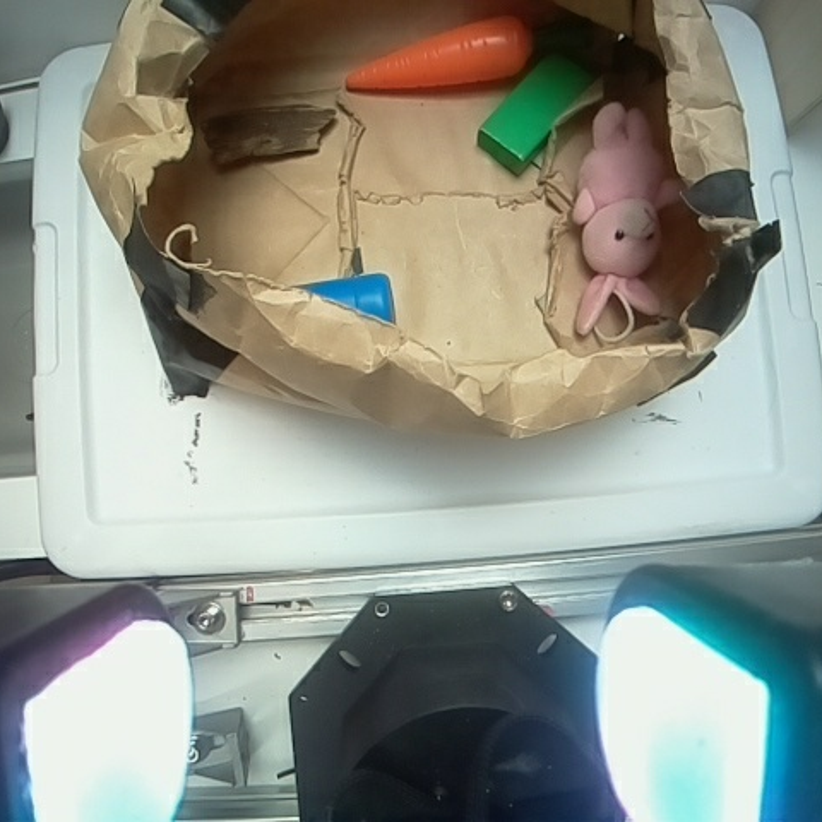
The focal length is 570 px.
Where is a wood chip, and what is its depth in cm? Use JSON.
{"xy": [266, 134], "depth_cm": 28.5}
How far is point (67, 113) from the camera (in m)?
0.285
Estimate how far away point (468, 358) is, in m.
0.281
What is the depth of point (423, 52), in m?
0.282
